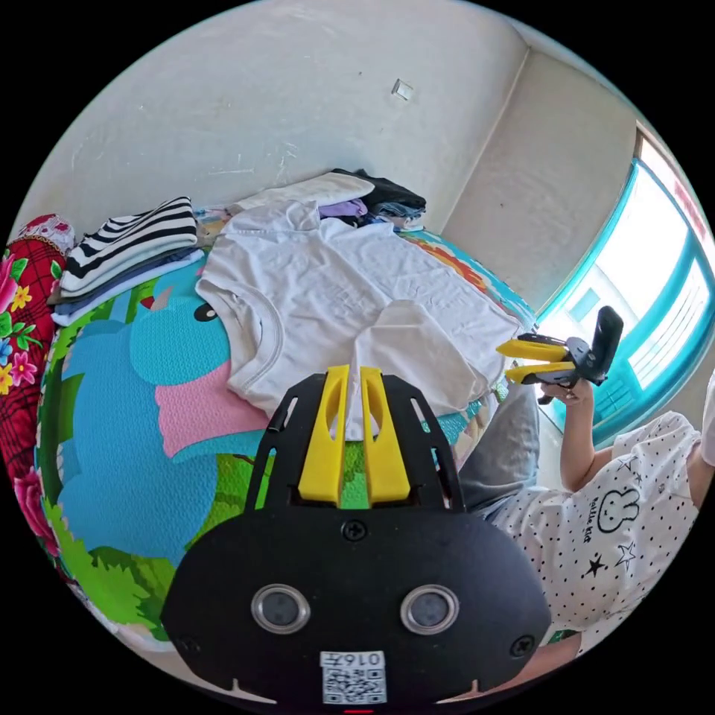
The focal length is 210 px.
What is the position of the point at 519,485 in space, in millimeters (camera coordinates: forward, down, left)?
(399, 316, -421)

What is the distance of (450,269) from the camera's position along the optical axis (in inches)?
24.25

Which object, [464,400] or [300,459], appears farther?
[464,400]

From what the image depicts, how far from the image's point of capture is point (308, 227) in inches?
18.92

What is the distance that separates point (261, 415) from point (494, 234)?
1.92 m

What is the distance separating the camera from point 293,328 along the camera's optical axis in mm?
304

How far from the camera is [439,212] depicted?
4.422 feet

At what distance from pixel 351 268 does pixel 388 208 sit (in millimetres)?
425

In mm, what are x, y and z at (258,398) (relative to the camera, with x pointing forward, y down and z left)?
(221, 38, 113)

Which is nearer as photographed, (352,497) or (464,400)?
(352,497)

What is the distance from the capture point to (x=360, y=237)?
589 mm

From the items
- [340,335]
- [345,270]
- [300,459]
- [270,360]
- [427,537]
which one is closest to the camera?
[427,537]

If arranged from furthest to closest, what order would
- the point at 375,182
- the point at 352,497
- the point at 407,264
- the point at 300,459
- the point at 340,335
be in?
the point at 375,182 > the point at 407,264 > the point at 340,335 > the point at 352,497 > the point at 300,459

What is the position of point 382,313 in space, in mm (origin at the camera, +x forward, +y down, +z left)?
(358, -89, -41)

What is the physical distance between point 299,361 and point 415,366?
0.17 m

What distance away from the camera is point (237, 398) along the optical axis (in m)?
0.22

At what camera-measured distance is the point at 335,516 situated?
49 millimetres

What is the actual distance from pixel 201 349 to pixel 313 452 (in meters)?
0.27

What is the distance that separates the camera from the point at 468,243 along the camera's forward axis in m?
1.45

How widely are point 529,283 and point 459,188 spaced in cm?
94.4

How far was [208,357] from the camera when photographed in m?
0.24

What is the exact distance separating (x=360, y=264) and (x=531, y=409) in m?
0.62

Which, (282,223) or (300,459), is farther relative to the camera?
(282,223)
